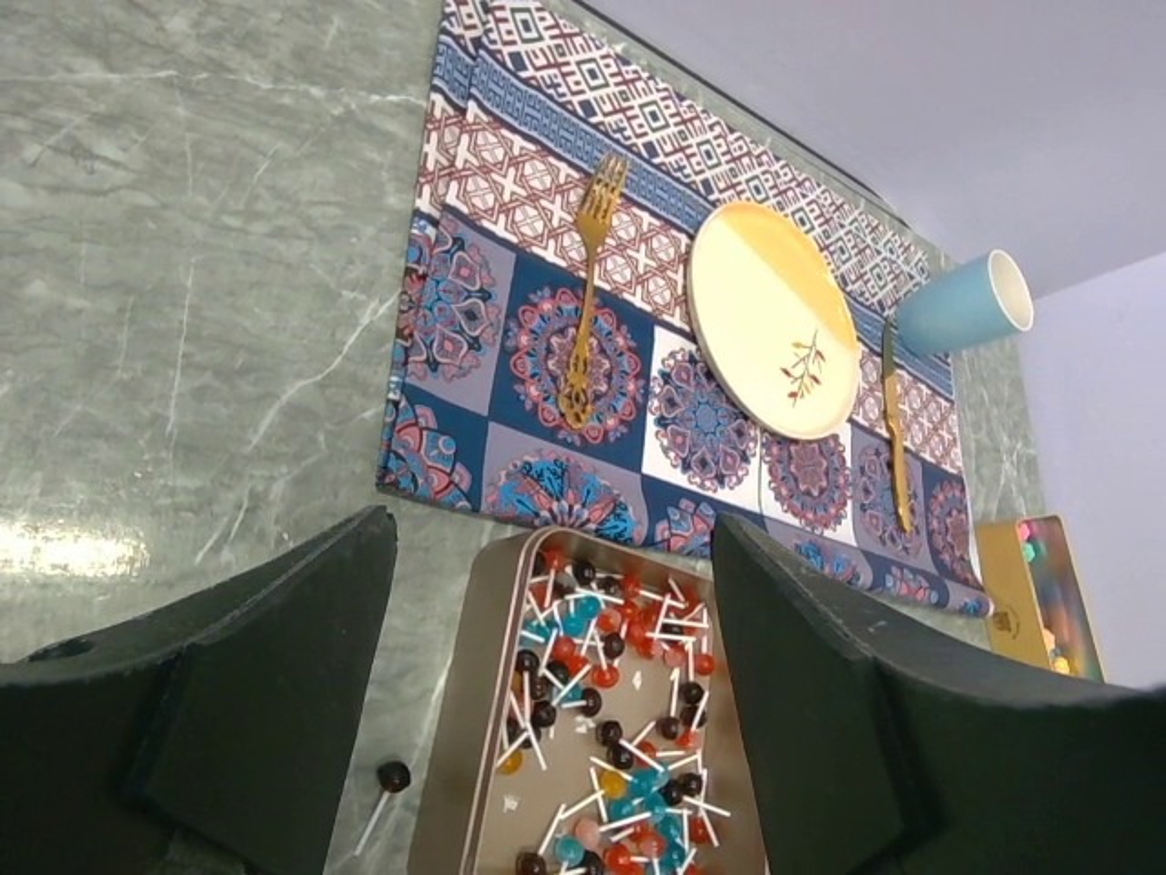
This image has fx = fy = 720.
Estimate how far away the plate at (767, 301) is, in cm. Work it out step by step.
Physical size: about 20.7 cm
Opposite edges: (716, 210), (828, 435)
Size in the image = sqrt((828 - 716)^2 + (435 - 210)^2) = 251 px
Depth = focal length * physical size / size in the image = 720 * 20.7 / 251 = 59.4 cm
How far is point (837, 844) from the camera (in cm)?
7.8
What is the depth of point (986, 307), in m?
0.657
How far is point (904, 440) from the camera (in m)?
0.687
